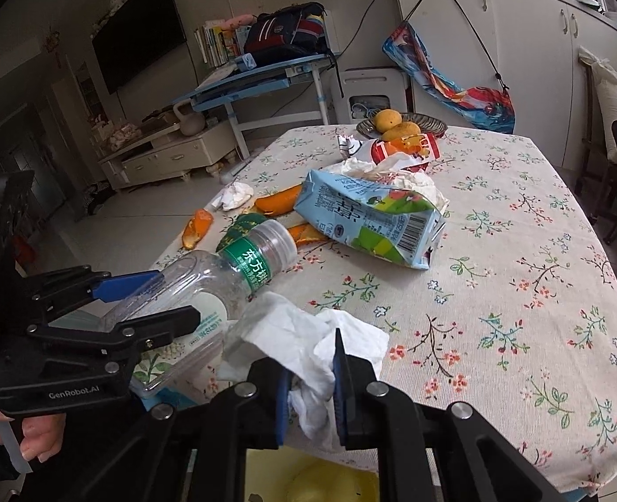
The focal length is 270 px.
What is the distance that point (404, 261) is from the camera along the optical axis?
17.5 cm

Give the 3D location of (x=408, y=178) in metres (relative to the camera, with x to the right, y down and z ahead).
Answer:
(0.094, -0.069, 0.239)

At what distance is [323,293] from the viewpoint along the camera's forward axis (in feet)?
0.68

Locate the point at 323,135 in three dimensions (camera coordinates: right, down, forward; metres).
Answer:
(0.027, -0.217, 0.477)

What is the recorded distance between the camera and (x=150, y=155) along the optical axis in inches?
67.55

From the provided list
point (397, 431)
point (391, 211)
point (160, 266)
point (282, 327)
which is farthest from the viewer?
point (160, 266)

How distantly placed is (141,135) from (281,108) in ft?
4.13

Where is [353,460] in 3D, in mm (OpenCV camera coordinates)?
(27, 125, 126)

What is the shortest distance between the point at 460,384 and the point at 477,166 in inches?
11.72

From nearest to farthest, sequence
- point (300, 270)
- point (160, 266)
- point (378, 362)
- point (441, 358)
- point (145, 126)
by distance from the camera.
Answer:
point (378, 362)
point (441, 358)
point (300, 270)
point (160, 266)
point (145, 126)

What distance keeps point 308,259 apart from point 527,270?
19.2 cm

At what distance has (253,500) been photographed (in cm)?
27.4

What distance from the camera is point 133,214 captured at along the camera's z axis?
167.7 cm

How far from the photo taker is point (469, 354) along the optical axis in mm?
139

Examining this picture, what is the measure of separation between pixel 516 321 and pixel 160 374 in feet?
0.77

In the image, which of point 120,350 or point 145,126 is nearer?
point 120,350

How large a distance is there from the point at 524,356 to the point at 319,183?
0.21 meters

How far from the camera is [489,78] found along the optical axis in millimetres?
785

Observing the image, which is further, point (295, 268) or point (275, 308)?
point (295, 268)

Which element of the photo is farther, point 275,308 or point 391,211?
point 391,211

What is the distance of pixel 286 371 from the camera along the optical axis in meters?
0.08

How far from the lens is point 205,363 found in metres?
0.17

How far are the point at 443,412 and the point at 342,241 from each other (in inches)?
6.54
